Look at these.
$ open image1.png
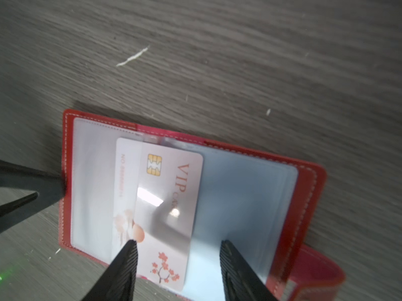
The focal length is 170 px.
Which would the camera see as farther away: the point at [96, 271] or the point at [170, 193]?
point at [96, 271]
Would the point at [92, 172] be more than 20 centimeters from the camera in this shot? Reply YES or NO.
NO
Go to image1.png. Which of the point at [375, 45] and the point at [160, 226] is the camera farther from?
point at [160, 226]
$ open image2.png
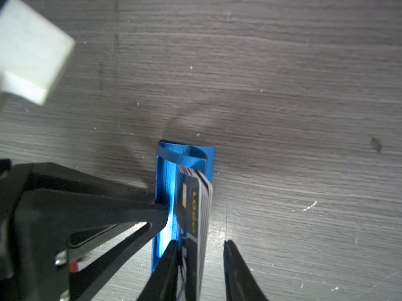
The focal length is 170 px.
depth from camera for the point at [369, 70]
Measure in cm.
10.6
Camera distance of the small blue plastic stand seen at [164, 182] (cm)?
12.8
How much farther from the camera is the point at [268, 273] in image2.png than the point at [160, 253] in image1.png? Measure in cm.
3.8
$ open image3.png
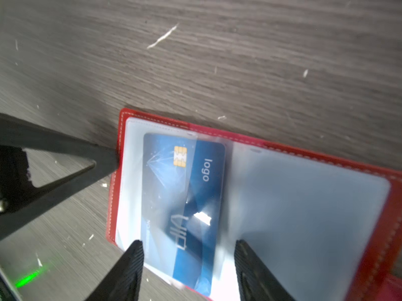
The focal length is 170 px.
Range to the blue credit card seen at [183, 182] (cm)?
10.0
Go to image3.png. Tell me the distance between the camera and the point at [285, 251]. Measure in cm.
8.4
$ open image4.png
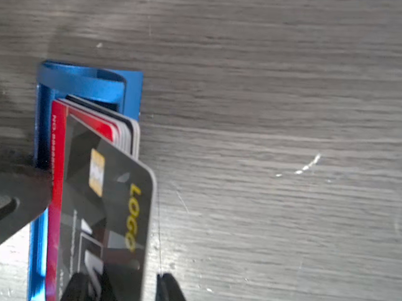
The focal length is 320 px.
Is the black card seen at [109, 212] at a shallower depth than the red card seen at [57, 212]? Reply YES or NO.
YES
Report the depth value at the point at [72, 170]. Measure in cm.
10.7
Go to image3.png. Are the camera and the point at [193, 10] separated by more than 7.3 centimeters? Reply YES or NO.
YES
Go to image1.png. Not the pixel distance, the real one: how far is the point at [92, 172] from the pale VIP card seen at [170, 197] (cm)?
5.8
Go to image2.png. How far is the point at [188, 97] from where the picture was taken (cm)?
13.1
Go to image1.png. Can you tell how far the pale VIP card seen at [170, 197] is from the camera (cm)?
9.7
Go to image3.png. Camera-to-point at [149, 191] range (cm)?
11.1
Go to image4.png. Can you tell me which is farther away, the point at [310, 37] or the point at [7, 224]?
point at [310, 37]
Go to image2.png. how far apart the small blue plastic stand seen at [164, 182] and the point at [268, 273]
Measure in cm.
11.4
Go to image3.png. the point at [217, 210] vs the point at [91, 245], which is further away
point at [91, 245]
